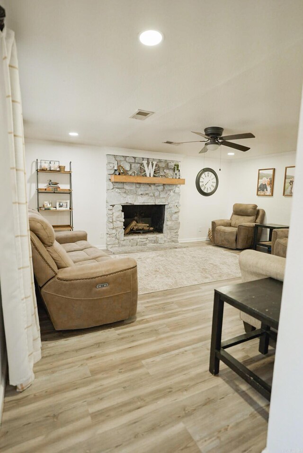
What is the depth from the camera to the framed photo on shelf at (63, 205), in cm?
510.5
